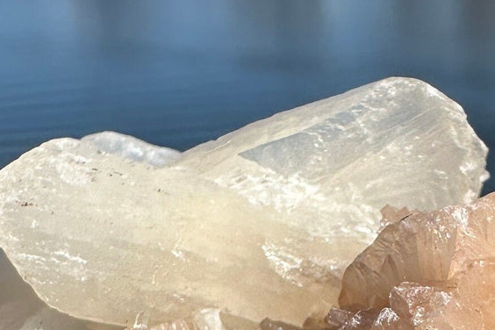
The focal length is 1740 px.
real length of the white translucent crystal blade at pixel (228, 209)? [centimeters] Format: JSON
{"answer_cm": 4.3}
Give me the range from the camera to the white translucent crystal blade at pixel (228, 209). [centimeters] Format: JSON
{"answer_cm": 15.4}
